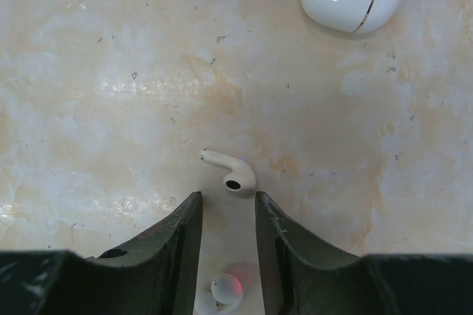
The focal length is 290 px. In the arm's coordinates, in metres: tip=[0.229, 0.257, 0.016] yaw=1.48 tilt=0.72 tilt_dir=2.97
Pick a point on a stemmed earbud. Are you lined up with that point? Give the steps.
Stemmed earbud: pixel (243, 174)
Going straight down, the gripper lands at: (228, 196)
Error right in the picture ≈ 0.008 m
Error up in the picture ≈ 0.012 m
Picture right, in the arm's axes = (cos(yaw), sin(yaw)) = (cos(1.48), sin(1.48)) = (0.091, 0.996)
Picture up, in the arm's axes = (-sin(yaw), cos(yaw)) = (-0.996, 0.091)
Move = error right * picture right + error up * picture up = 0.008 * (0.091, 0.996) + 0.012 * (-0.996, 0.091) = (-0.011, 0.009) m
Goal = tip + move = (0.229, 0.257) + (-0.011, 0.009) = (0.218, 0.266) m
Length of the move = sqrt((-0.011)^2 + 0.009^2) = 0.014 m
Lined up (within 0.02 m)? 0.014 < 0.02, so yes
